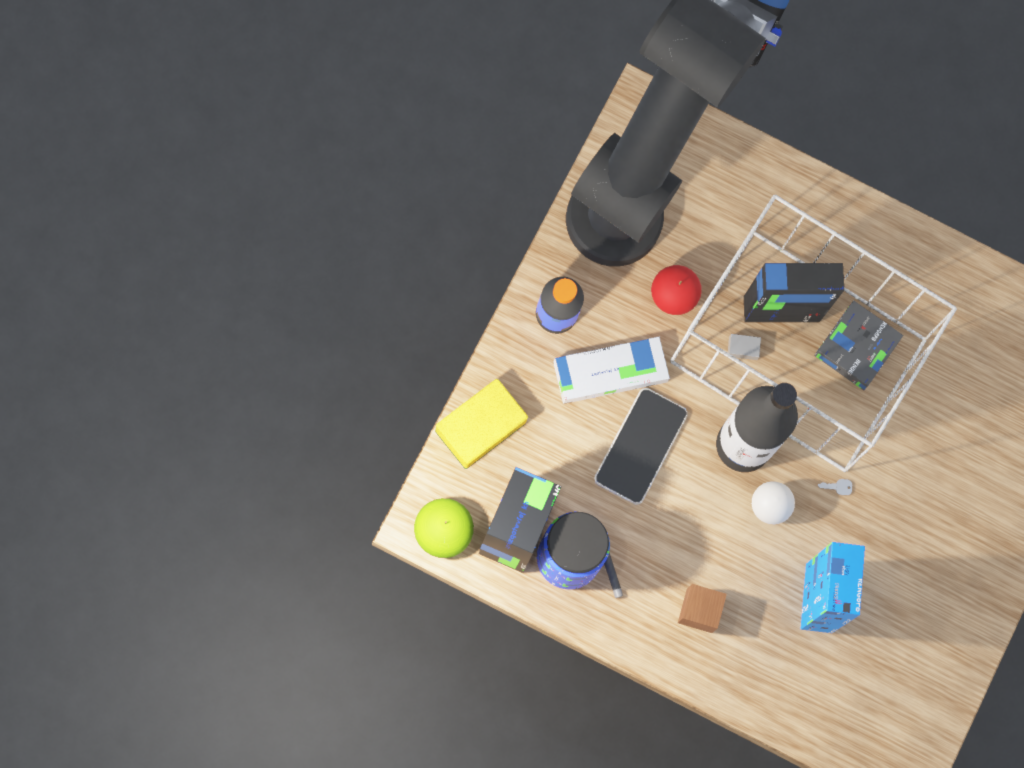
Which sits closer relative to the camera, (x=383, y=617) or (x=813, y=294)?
(x=813, y=294)

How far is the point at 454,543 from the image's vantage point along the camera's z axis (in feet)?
10.80

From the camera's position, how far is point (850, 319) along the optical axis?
343.9 centimetres

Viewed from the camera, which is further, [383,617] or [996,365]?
[383,617]

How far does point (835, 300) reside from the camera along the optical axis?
335.4cm

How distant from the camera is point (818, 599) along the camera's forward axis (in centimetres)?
326.3

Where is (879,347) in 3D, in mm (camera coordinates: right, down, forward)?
(495, -49, 3434)

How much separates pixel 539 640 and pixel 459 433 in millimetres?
765

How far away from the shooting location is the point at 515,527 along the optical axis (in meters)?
3.21

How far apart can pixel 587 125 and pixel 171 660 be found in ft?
3.64

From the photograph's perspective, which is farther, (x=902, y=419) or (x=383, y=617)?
(x=383, y=617)

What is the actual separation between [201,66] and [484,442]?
1.14 meters

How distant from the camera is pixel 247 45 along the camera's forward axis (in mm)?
4214

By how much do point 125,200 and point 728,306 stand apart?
45.61 inches

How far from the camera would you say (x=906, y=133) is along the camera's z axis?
4270 millimetres

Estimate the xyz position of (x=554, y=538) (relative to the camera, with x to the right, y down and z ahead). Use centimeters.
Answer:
(5.4, 19.6, 323.6)

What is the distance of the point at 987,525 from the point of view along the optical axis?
341.9 centimetres
